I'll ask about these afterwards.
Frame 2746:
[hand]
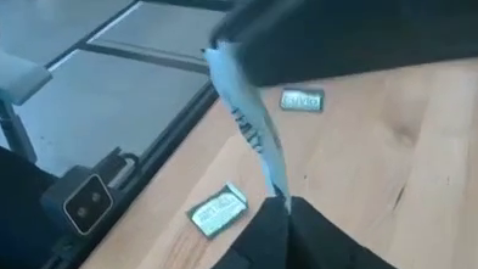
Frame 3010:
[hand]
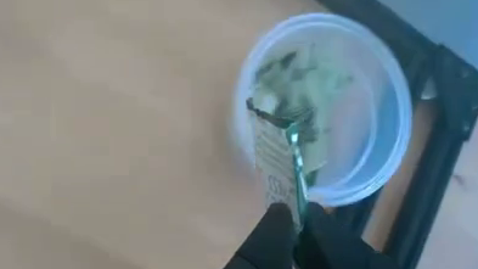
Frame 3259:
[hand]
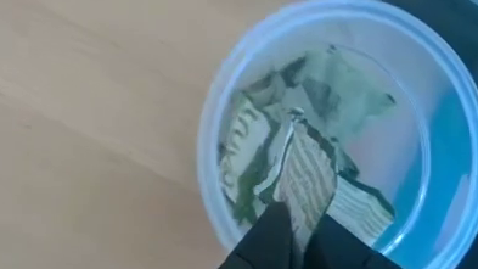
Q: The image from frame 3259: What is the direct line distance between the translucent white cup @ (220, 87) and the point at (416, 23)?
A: 75 mm
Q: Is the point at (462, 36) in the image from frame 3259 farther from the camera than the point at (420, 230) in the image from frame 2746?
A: no
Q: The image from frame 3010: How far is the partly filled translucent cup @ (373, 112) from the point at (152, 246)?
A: 172 mm
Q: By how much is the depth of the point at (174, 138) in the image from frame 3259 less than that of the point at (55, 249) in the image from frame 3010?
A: 42 mm
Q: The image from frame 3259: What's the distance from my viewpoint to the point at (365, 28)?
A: 144 mm
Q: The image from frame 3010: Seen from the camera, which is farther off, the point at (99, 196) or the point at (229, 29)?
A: the point at (229, 29)
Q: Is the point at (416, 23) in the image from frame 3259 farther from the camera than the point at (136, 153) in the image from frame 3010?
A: no
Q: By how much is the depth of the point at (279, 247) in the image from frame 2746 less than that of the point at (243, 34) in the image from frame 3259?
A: 143 mm
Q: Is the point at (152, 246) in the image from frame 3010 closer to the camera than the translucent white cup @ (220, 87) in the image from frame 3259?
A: no
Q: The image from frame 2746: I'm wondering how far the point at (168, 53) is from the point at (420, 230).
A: 1990 mm
